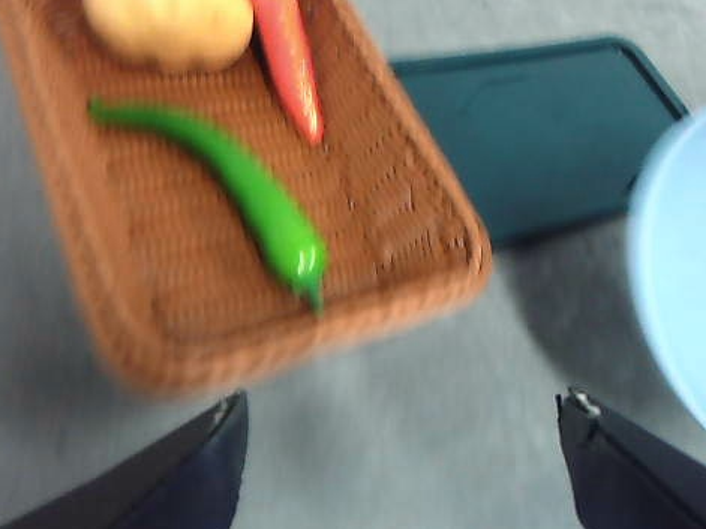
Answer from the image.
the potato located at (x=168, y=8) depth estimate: 386 mm.
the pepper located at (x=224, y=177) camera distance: 374 mm.
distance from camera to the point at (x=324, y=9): 429 mm.
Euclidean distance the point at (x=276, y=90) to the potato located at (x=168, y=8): 74 mm.
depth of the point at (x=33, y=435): 315 mm.
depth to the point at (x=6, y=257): 356 mm.
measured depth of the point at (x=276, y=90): 423 mm.
